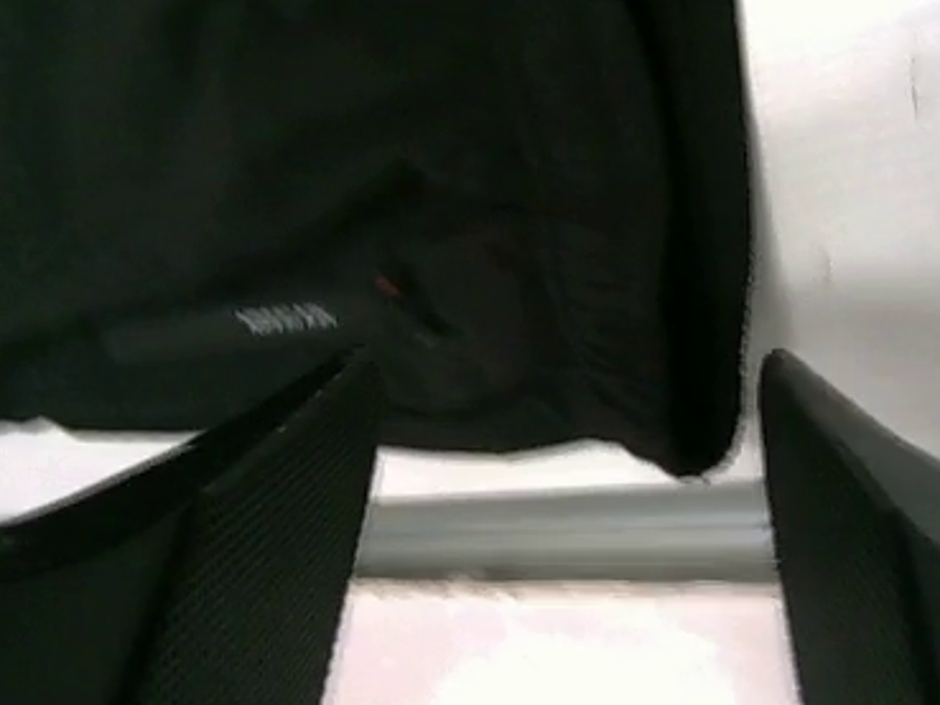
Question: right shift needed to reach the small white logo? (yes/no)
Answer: no

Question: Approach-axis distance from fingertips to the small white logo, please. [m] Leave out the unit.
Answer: 0.083

